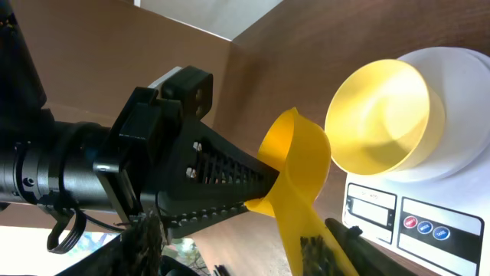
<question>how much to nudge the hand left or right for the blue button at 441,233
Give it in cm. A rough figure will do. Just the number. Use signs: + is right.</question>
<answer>18</answer>
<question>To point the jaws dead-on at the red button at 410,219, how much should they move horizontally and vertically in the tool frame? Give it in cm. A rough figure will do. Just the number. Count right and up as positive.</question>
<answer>(17, -11)</answer>
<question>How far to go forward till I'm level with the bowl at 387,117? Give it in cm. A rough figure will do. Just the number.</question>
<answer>19</answer>
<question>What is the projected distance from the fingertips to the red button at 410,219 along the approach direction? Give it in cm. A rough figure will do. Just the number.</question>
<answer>13</answer>
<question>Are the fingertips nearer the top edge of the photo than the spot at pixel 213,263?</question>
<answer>yes</answer>
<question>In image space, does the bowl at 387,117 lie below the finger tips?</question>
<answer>no</answer>
